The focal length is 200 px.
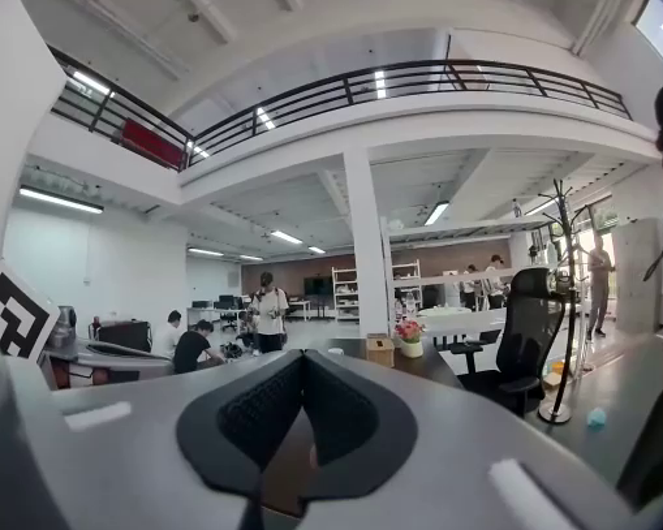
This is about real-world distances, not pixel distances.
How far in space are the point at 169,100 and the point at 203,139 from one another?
5.209 ft

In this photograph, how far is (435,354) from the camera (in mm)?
930

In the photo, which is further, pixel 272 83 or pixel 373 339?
pixel 272 83

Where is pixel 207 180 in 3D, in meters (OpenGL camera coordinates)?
(-1.433, 1.001, -1.914)

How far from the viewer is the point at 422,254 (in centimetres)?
510.8

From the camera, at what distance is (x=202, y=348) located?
2.007 m

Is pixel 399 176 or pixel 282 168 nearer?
pixel 282 168

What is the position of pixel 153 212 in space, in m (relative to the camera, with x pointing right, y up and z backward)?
(-2.872, 0.846, -2.368)

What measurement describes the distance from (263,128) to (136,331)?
3332 mm

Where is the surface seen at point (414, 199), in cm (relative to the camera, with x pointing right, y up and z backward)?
(146.9, 112.0, -324.3)

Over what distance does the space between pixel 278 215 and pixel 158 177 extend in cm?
207.5

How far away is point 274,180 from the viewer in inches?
73.69

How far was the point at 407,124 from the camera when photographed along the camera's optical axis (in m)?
1.435

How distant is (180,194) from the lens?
203.9cm

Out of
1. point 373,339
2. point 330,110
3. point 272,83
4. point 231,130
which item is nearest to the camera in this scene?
point 373,339

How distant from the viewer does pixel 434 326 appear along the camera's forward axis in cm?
156.9

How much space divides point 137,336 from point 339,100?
4.128 metres

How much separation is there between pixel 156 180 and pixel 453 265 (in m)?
6.396

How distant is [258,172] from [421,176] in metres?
2.103

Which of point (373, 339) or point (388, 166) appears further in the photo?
point (388, 166)

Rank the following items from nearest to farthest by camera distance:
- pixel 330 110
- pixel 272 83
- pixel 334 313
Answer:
pixel 330 110 → pixel 272 83 → pixel 334 313

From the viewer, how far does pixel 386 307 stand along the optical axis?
143.1cm

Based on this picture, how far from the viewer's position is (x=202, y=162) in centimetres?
185.2
